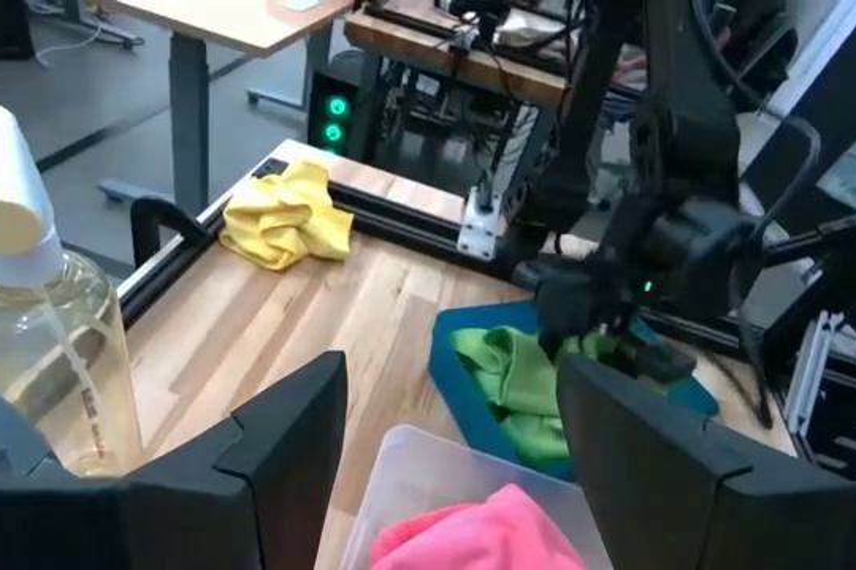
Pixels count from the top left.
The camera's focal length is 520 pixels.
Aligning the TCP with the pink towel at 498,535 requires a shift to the right.
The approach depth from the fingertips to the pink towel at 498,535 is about 0.170 meters.
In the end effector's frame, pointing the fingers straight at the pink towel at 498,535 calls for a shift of 0.047 meters right and 0.218 meters down.
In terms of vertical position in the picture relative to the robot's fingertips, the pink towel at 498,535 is further down.
